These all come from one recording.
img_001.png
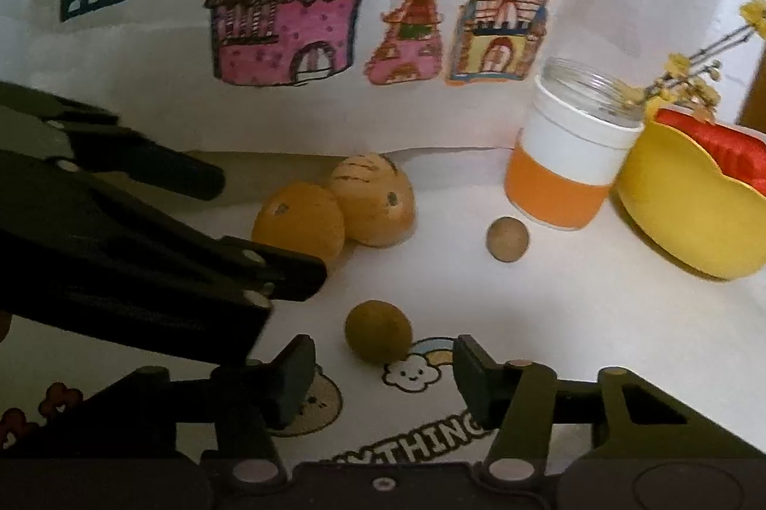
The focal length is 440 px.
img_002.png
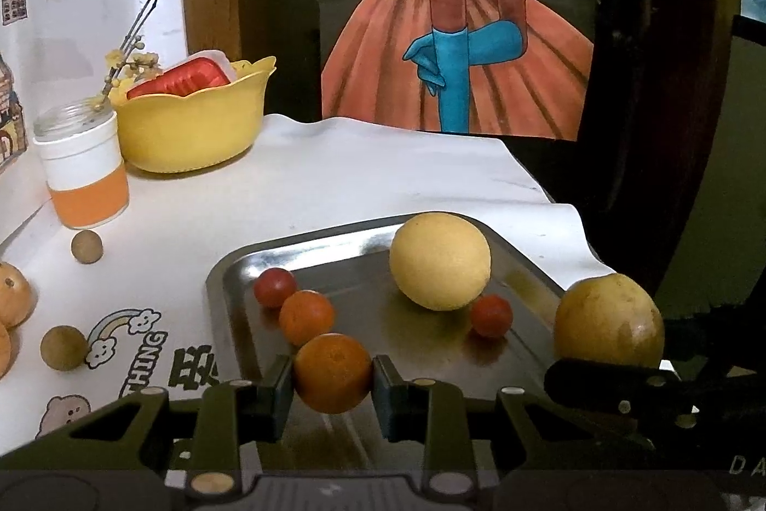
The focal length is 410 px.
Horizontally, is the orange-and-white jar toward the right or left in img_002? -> left
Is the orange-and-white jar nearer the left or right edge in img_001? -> right
